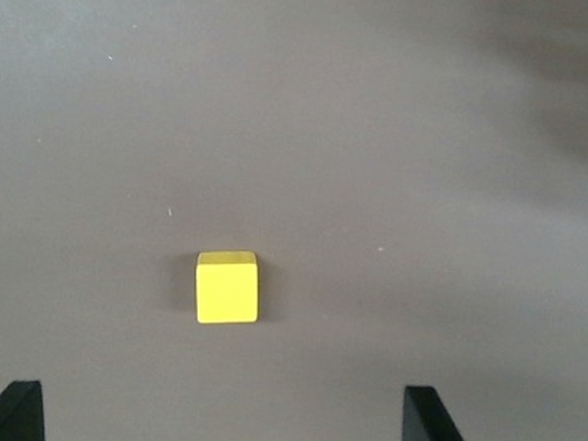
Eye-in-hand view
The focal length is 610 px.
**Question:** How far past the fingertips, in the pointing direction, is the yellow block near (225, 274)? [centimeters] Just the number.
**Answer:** 33.9

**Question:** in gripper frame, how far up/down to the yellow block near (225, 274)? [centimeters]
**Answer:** down: 6.0

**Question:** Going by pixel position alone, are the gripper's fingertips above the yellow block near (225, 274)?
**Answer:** no

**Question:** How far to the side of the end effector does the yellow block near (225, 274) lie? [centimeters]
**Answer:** left: 2.3

